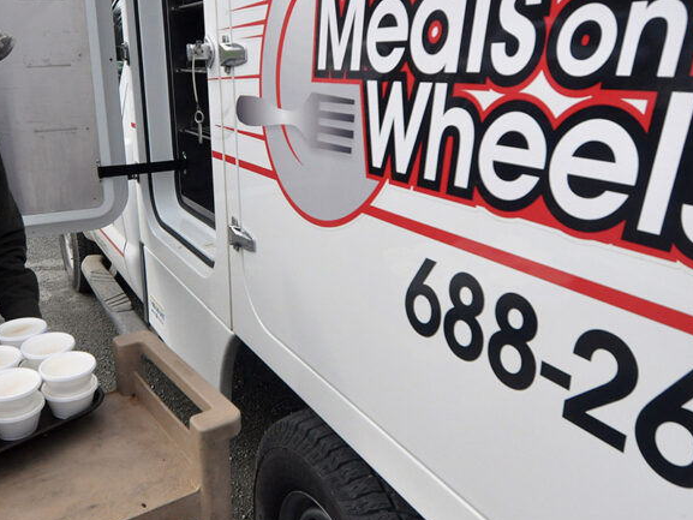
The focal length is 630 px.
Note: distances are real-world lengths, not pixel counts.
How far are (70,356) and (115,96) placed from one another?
1.56 metres

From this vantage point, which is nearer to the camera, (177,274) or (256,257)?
(256,257)

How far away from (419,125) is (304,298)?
1.83 ft

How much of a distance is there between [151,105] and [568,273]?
2.24m

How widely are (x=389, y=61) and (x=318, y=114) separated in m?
0.25

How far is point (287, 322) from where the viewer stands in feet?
5.10

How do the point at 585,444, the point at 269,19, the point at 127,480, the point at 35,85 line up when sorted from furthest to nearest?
the point at 35,85
the point at 269,19
the point at 127,480
the point at 585,444

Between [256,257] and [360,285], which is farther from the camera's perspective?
[256,257]

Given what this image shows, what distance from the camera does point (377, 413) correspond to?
1261mm

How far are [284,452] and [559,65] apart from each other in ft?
3.71

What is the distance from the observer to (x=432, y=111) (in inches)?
40.2

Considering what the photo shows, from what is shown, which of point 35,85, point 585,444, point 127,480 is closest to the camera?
point 585,444

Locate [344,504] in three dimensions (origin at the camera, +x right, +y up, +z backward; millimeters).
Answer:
(-6, -533, -1377)

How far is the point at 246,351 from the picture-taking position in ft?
7.60

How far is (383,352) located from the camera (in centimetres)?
122

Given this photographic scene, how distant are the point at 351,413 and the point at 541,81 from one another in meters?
0.79

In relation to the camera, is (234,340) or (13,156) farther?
(13,156)

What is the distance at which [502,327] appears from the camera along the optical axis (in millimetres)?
949

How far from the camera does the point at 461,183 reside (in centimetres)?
99

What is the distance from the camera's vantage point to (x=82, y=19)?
7.73 feet

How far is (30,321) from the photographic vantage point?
1477 millimetres

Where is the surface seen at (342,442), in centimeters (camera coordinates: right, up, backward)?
(-1, -42, -146)

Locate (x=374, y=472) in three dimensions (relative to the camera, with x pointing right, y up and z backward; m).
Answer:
(0.06, -0.47, -1.39)
